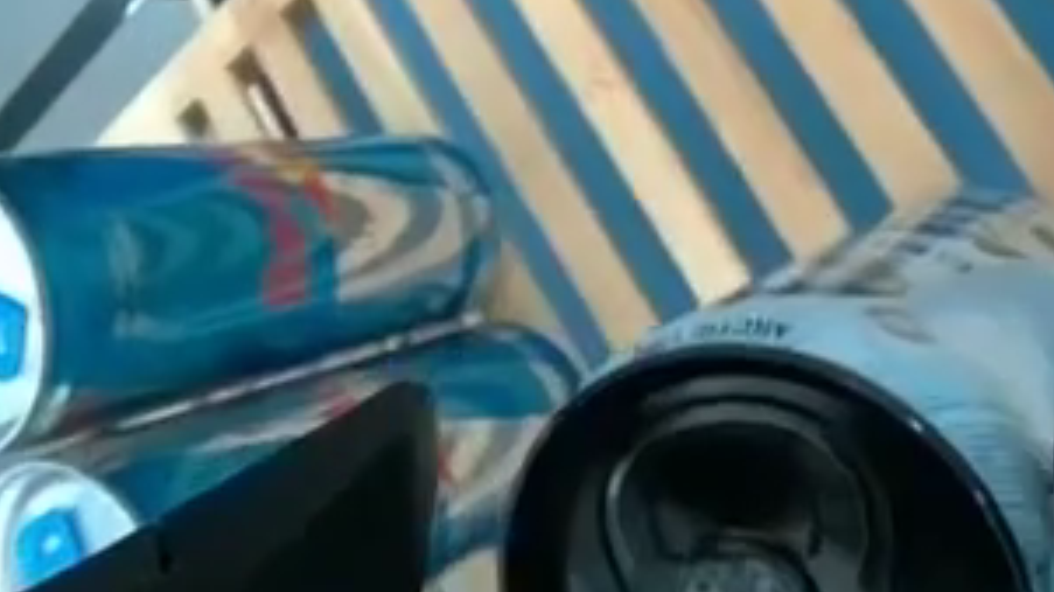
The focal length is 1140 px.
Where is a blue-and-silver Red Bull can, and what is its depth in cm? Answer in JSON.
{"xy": [92, 281], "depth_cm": 19.4}
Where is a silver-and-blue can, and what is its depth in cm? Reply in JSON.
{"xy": [78, 502], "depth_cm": 18.3}
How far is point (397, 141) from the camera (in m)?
0.29
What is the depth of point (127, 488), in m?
0.18
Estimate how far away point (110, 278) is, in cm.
19.7
